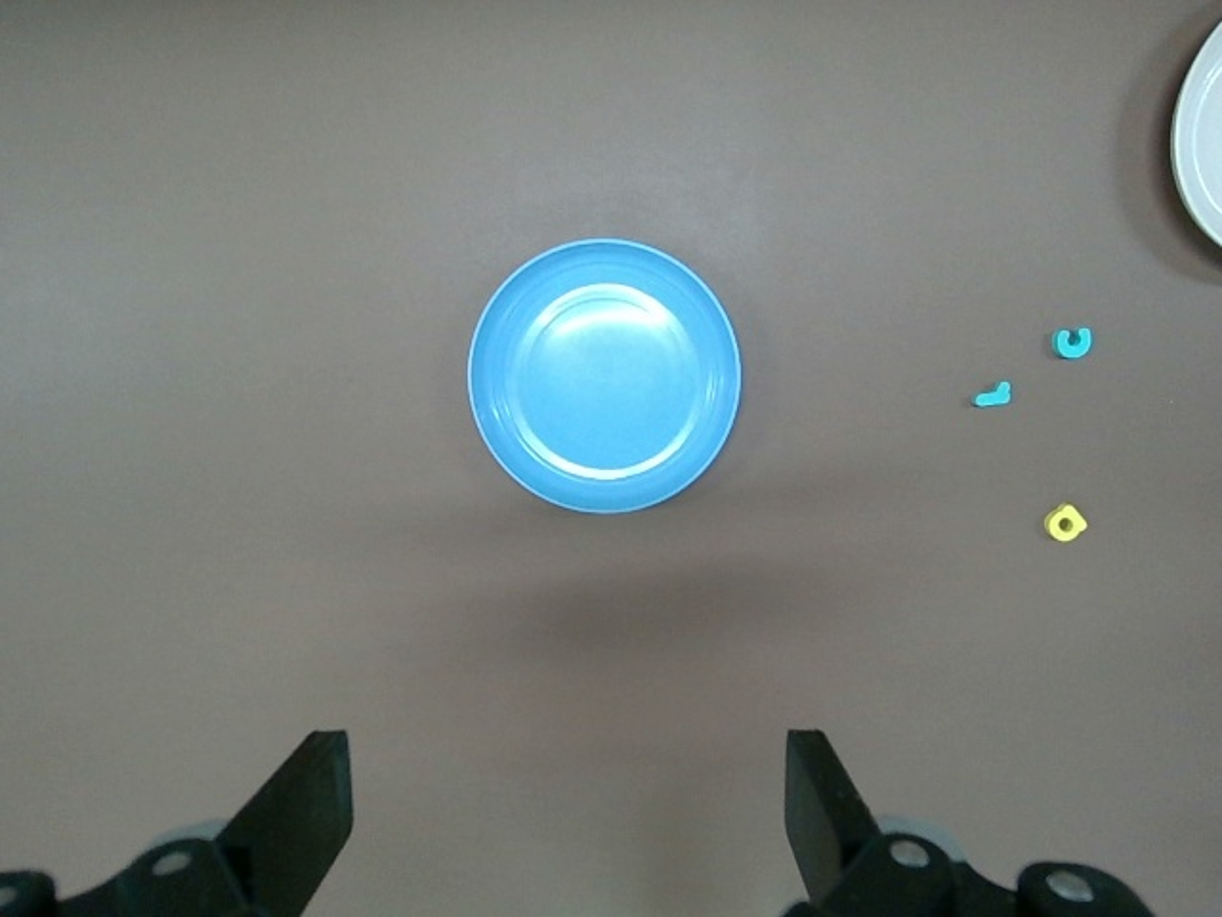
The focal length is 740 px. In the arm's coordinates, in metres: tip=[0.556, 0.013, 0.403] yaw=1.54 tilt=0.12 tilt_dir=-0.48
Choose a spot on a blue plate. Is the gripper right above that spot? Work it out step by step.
Blue plate: at (602, 400)
Spot straight below the gripper: (630, 445)
Gap right in the image ≈ -0.021 m
Gap up in the image ≈ 0.034 m
Image right, in the arm's axes = (cos(yaw), sin(yaw)) = (cos(1.54), sin(1.54)) = (0.031, 1.000)
Image up, in the arm's axes = (-sin(yaw), cos(yaw)) = (-1.000, 0.031)
Move = gap right × image right + gap up × image up = -0.021 × (0.031, 1.000) + 0.034 × (-1.000, 0.031) = (-0.035, -0.020) m
New position = tip + move = (0.556, 0.013) + (-0.035, -0.020) = (0.521, -0.007) m
Distance to move = √((-0.035)² + (-0.020)²) = 0.040 m
Lined up (within 0.02 m)? 0.040 ≥ 0.02, so no
